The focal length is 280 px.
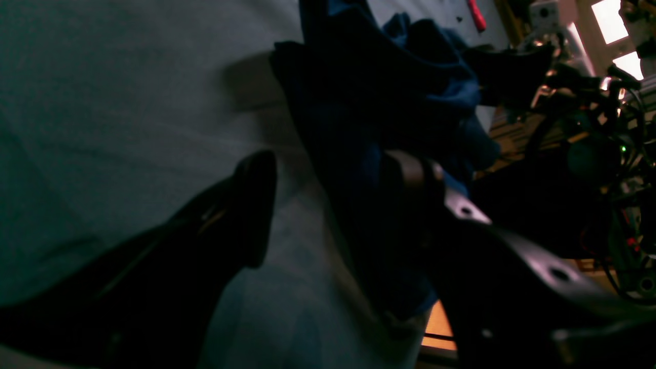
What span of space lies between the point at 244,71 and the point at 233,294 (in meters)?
0.13

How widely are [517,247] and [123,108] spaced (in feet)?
0.53

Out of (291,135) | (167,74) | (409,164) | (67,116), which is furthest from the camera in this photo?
(291,135)

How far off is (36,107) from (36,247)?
0.06 meters

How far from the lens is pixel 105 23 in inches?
5.13

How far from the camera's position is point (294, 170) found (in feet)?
0.61

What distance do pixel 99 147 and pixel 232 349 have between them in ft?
0.36

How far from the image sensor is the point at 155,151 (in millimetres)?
133

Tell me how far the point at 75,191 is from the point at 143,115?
4.4cm

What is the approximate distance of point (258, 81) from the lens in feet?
0.60

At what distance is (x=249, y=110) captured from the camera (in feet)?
0.57

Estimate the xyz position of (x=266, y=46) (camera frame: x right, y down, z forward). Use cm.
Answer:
(-4.7, -9.9, 19.5)

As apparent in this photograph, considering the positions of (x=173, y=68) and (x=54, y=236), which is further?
(x=173, y=68)

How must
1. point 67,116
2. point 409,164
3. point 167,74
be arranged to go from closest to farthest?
1. point 409,164
2. point 67,116
3. point 167,74

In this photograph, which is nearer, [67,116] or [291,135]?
[67,116]

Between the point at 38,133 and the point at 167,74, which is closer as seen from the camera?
the point at 38,133

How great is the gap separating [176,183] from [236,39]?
104 millimetres

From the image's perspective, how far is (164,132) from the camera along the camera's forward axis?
137mm

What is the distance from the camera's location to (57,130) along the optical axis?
0.11 m

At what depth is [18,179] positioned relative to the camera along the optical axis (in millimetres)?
100

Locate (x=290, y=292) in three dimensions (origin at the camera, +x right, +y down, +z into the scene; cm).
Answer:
(-2.5, 6.2, 16.4)

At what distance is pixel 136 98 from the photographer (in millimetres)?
132

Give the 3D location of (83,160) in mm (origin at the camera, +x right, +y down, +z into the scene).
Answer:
(-104, -11, 114)
